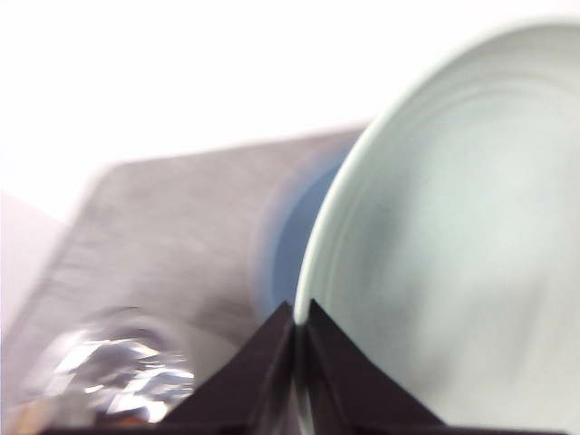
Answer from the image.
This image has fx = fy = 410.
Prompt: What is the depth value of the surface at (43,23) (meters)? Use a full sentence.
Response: The distance between the lens and the surface at (43,23) is 0.634 metres.

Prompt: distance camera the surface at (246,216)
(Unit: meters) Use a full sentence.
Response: Measured from the camera, the surface at (246,216) is 0.622 metres away.

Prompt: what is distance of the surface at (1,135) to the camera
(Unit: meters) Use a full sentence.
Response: The camera is separated from the surface at (1,135) by 1.022 metres.

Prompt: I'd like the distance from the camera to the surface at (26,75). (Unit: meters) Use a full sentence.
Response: Measured from the camera, the surface at (26,75) is 0.767 metres away.

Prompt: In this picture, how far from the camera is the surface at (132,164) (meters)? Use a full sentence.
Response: From the lens, the surface at (132,164) is about 0.908 metres away.

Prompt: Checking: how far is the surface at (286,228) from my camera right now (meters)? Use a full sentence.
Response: The estimated depth of the surface at (286,228) from the camera is 0.307 metres.

